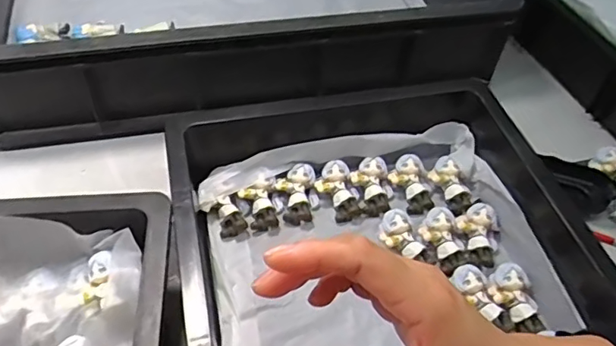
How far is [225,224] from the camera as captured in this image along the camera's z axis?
19.31 inches

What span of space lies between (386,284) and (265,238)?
0.850 ft

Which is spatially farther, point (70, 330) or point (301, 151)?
point (301, 151)

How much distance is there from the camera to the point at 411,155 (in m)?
0.521

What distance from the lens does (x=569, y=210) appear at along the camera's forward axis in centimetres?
41.4

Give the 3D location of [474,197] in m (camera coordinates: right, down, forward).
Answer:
(0.159, 0.023, 0.508)

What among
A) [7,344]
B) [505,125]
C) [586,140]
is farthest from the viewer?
[586,140]

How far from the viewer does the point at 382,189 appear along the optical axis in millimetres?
507

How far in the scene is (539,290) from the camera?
431 mm

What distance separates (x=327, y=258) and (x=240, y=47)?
1.128ft

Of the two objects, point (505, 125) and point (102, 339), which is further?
point (505, 125)

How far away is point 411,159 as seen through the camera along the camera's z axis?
20.41 inches

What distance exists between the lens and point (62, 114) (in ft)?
1.758

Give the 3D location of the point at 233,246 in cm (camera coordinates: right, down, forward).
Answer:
(-6.7, 6.6, 47.8)

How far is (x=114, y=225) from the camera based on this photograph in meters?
0.410

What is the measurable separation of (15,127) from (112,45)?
0.144m

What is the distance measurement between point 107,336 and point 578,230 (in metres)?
0.364

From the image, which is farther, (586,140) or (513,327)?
(586,140)

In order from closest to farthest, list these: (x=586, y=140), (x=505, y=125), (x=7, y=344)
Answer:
1. (x=7, y=344)
2. (x=505, y=125)
3. (x=586, y=140)

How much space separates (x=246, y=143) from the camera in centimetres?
53.6

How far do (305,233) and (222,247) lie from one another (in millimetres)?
76

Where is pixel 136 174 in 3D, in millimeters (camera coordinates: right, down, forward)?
(-171, 1, 532)

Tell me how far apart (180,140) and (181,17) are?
0.952ft
